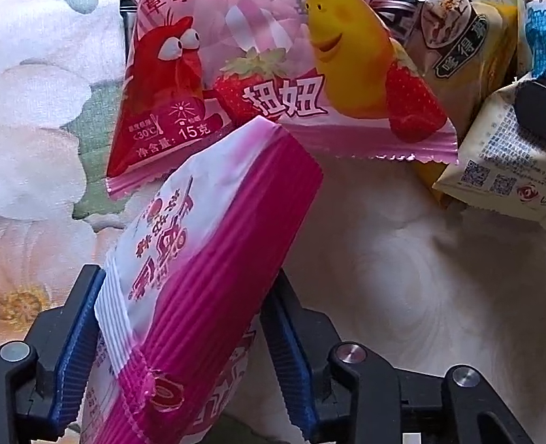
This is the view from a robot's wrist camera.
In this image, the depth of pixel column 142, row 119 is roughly 4.4 in.
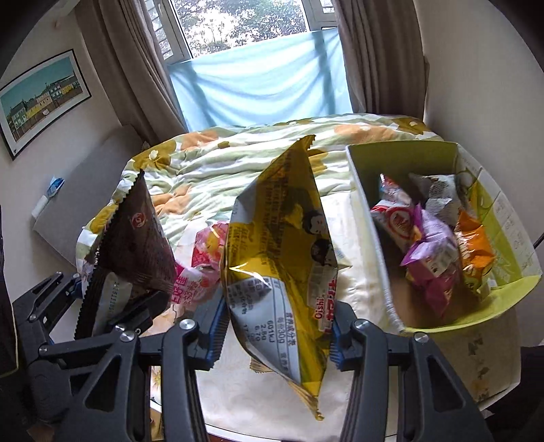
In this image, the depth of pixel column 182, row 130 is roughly 47.4 in.
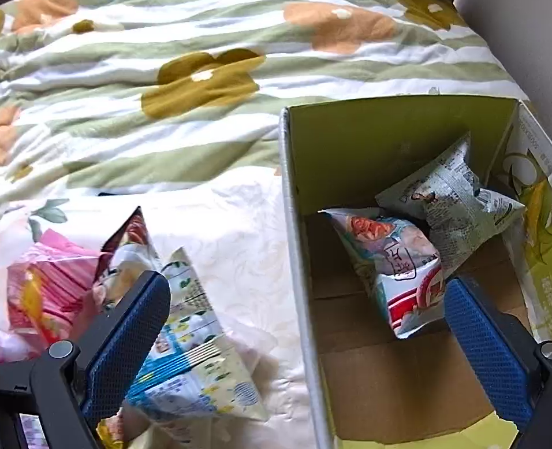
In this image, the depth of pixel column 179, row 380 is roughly 7.6 in.
